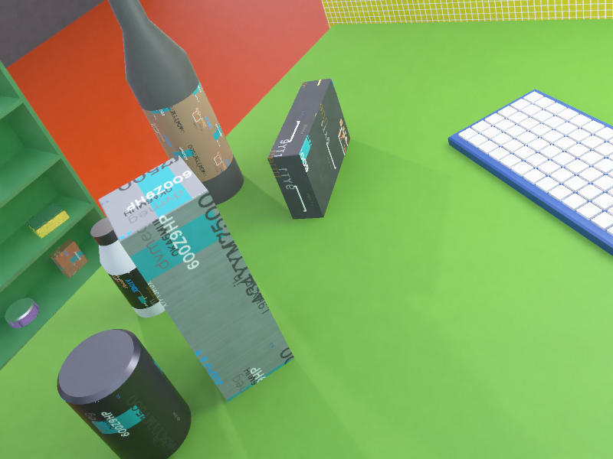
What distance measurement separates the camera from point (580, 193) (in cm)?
63.1

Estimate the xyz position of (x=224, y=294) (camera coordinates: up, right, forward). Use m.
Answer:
(-0.054, -0.068, 0.530)

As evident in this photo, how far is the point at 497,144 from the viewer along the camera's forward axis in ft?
2.391

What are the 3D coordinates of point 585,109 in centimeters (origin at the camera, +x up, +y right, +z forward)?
(14.1, 32.5, 75.2)

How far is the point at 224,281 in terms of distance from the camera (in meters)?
0.524

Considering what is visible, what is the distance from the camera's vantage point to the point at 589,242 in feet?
1.984

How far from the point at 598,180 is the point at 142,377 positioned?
1.537ft

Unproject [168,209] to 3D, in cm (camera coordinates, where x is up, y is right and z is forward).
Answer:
(1.5, -10.1, 47.2)

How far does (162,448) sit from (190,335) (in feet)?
0.352

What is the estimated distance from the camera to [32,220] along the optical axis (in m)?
1.724

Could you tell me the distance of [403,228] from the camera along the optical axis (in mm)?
695

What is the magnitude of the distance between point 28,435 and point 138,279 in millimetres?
185

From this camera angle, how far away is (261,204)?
804 mm

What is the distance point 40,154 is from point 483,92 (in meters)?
1.261

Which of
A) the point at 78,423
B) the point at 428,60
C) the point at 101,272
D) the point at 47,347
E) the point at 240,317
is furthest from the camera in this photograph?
the point at 428,60

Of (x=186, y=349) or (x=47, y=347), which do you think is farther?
(x=47, y=347)

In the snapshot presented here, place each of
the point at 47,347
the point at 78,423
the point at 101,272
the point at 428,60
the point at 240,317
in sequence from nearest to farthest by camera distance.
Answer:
the point at 240,317, the point at 78,423, the point at 47,347, the point at 101,272, the point at 428,60

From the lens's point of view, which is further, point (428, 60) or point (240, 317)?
point (428, 60)

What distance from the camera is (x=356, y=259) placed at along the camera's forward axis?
681mm

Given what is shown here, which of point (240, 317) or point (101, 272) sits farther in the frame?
point (101, 272)

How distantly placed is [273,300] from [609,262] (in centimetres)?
32.5

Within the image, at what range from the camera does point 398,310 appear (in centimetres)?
61.3

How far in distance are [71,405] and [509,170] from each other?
0.486 metres
